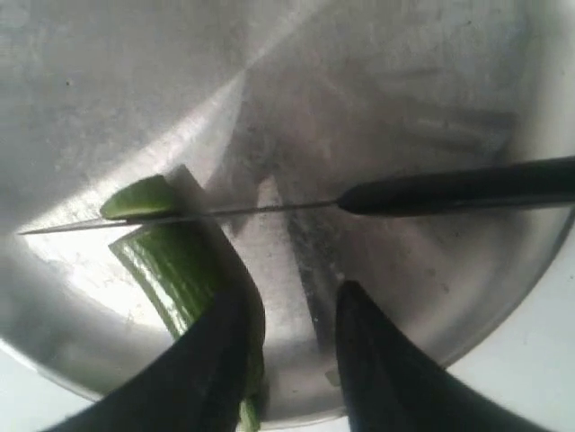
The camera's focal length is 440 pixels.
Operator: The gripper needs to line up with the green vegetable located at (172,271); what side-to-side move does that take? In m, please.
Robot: left 0.033
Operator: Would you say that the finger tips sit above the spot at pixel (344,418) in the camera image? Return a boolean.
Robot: True
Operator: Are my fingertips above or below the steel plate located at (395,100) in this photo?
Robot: Below
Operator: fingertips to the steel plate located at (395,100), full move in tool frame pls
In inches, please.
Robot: right 1.6 / up 1.8 / forward 2.7
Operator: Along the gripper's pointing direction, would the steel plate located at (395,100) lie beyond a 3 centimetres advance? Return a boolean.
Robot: True
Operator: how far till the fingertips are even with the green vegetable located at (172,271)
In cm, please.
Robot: 0.7
